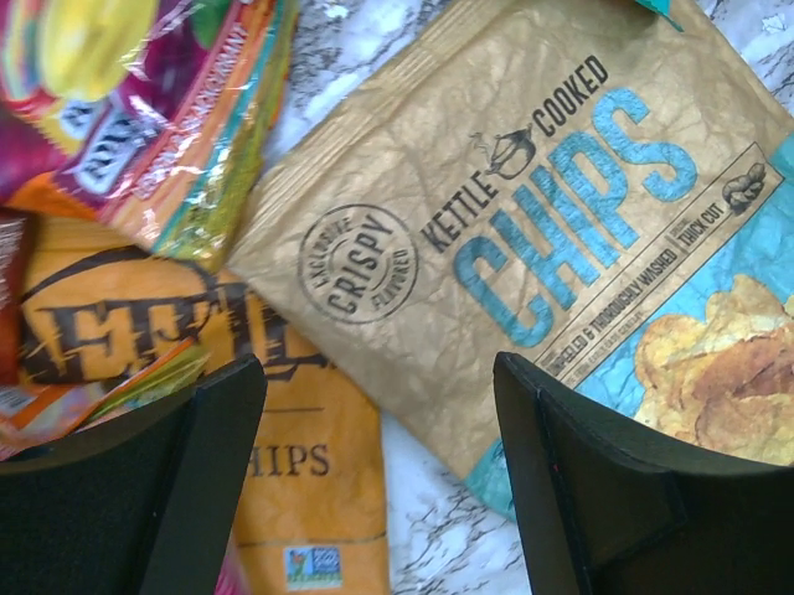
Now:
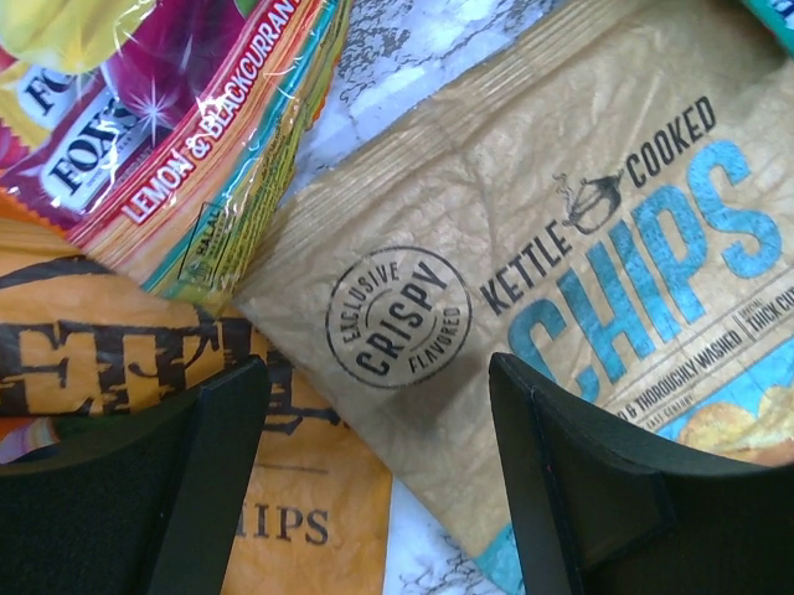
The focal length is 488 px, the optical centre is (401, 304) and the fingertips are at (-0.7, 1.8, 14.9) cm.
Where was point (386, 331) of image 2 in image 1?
[349, 275]
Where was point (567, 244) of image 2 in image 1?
[493, 189]
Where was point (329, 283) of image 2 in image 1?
[297, 240]
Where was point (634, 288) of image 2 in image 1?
[566, 222]
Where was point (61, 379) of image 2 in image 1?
[107, 349]
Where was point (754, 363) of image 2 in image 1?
[693, 274]
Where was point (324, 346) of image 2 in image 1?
[300, 292]
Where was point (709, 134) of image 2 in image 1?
[603, 85]
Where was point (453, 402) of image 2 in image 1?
[416, 331]
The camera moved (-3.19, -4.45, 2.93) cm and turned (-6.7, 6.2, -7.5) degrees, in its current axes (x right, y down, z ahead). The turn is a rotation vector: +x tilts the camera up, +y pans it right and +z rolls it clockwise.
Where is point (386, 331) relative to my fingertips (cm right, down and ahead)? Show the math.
Match in image 1: (349, 275)
Lens distortion: small
Without the rotation = (349, 275) rotated by (6.7, -6.2, 7.5) degrees = (302, 206)
Parallax in y = 206 - 331 = -125 px
Pixels from centre = 206 - 304 = -98 px
Depth = (focal length * move down - pixels from centre * move ahead) / parallax = (488 * (-4.45) - (-98) * 2.93) / (-125) = (-2171.6 - (-287.14)) / (-125) = -1884.46 / (-125) = 15.1 cm
Right of the camera = (x - centre x) * depth / focal length = (386 - 401) * 15.1 / 488 = -0.5 cm
Down from the camera = (y - centre y) * depth / focal length = (331 - 304) * 15.1 / 488 = 0.8 cm
From the fingertips = (right, down, depth) - fingertips = (-0.5, 0.8, 15.1) - (-0.7, 1.8, 14.9) = (0.2, -1.0, 0.2) cm
Would the fingertips close on that exact spot? maybe
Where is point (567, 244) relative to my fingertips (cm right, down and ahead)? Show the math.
Match in image 1: (493, 189)
Lens distortion: small
Without the rotation = (493, 189) rotated by (6.7, -6.2, 7.5) degrees = (460, 139)
Parallax in x = 460 - 567 = -107 px
Pixels from centre = 460 - 401 = 59 px
Depth = (focal length * move right - pixels from centre * move ahead) / parallax = (488 * (-3.19) - 59 * 2.93) / (-107) = (-1556.72 - 172.87) / (-107) = -1729.59 / (-107) = 16.2 cm
Right of the camera = (x - centre x) * depth / focal length = (567 - 401) * 16.2 / 488 = 5.5 cm
Down from the camera = (y - centre y) * depth / focal length = (244 - 304) * 16.2 / 488 = -2.0 cm
From the fingertips = (right, down, depth) - fingertips = (5.5, -2.0, 16.2) - (-0.7, 1.8, 14.9) = (6.2, -3.8, 1.3) cm
Would the fingertips close on that exact spot? no
